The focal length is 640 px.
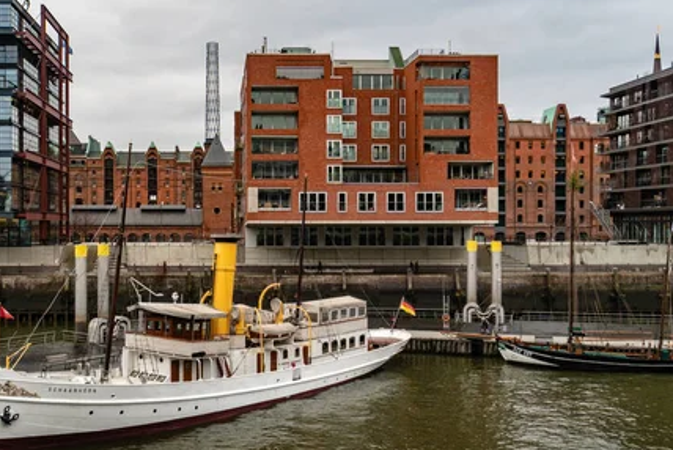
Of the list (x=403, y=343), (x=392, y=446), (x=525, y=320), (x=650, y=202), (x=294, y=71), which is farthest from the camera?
(x=650, y=202)

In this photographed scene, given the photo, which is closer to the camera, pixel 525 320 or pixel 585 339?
pixel 585 339

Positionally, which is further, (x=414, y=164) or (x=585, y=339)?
(x=414, y=164)

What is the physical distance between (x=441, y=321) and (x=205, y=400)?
25.4 meters

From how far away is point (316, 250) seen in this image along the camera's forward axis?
6725cm

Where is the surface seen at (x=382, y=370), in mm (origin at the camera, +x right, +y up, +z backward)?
(2804, -8838, -39155)

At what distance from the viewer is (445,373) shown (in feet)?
124

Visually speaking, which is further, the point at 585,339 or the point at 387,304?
the point at 387,304

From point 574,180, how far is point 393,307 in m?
18.4

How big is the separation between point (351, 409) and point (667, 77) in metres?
64.9

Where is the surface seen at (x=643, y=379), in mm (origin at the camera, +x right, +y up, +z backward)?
(17176, -8683, -36797)

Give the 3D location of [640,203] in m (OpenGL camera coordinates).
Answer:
(36.93, 2.54, -80.42)

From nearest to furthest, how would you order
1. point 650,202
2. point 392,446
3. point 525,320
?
point 392,446
point 525,320
point 650,202

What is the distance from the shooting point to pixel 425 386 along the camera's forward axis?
35.2 metres

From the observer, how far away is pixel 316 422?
29.1 metres

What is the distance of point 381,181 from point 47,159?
131ft

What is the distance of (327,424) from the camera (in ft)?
94.9

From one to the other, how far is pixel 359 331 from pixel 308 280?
20500 millimetres

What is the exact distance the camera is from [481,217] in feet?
213

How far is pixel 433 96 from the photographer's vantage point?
65.7 m

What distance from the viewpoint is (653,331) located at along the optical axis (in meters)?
46.4

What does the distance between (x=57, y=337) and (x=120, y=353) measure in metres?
15.0

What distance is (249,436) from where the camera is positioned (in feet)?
88.8
